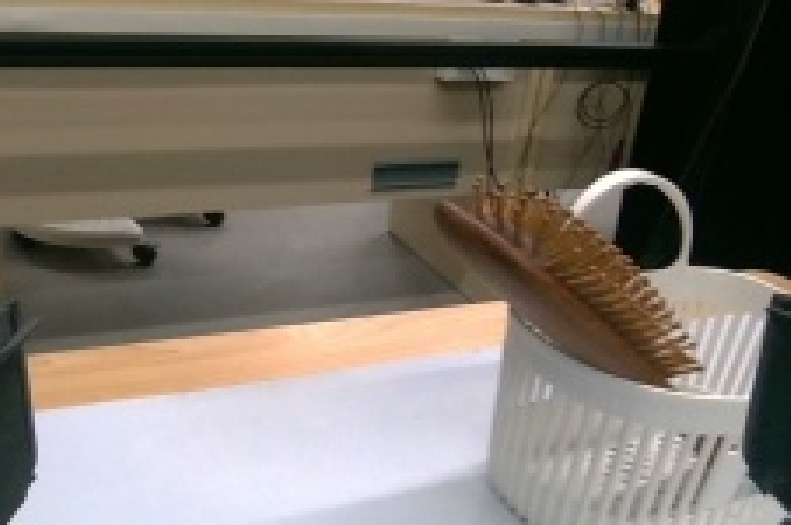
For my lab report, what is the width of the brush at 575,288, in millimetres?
44 mm or so.
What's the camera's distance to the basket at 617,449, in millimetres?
Its depth is about 315 mm.
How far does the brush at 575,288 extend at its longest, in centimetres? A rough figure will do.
About 11 cm, I think.
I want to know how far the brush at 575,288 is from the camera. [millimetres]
279 mm.
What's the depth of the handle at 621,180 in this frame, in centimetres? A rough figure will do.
Close to 37 cm.
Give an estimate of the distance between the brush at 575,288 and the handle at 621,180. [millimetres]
Just about 115 mm.
